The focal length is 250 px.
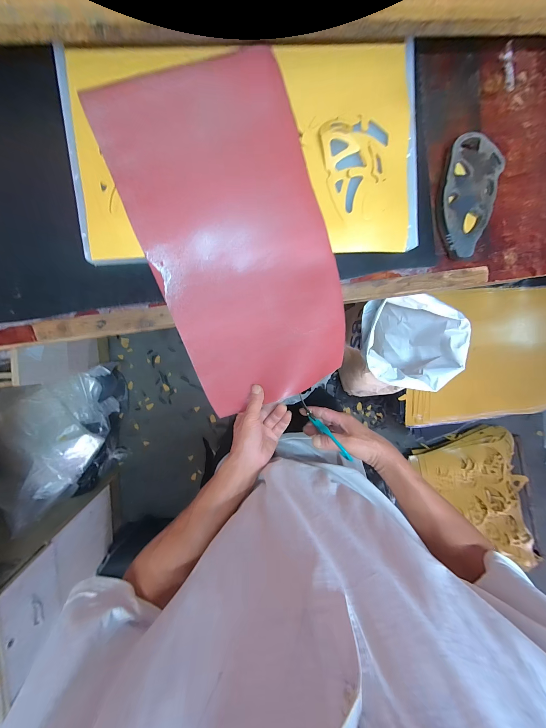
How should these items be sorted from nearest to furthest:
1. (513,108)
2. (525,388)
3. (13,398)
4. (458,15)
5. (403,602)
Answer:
(403,602), (458,15), (513,108), (13,398), (525,388)

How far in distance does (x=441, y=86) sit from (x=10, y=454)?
1.636 m

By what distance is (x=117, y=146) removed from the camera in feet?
1.328

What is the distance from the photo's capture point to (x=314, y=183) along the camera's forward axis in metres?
0.453

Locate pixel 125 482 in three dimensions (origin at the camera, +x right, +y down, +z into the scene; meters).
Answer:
(-0.791, 0.636, 1.342)

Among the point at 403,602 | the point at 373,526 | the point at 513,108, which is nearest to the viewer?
the point at 403,602

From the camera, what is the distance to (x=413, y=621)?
0.185 m

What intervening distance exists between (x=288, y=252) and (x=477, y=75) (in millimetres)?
555

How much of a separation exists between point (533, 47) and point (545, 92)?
86 mm

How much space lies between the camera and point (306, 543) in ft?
0.853

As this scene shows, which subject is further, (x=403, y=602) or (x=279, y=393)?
(x=279, y=393)

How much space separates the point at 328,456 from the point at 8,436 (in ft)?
3.861

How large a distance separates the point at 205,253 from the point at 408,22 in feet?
1.631

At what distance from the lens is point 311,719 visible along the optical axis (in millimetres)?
145

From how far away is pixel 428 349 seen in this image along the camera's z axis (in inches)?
40.64

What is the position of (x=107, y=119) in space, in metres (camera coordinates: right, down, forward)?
(-0.264, -0.390, 0.399)

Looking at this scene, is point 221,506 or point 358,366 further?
point 358,366

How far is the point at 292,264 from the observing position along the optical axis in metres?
0.447

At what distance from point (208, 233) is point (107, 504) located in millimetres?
1301

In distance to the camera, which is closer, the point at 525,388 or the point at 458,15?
the point at 458,15

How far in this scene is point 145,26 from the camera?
1.198ft

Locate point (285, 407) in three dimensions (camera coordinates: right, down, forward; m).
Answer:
(0.022, 0.078, 0.444)

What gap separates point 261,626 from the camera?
0.635 feet
